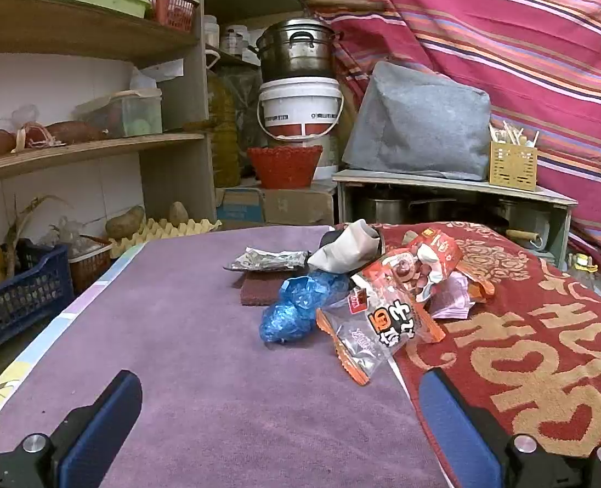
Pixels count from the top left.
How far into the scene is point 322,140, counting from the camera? Approx. 115.2cm.
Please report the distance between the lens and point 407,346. Approx. 27.6cm.
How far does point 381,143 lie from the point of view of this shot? Approx. 110.2cm.
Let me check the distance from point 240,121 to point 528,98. Approx. 114.5cm.
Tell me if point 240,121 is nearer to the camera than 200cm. Yep.
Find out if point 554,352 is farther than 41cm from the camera Nope.
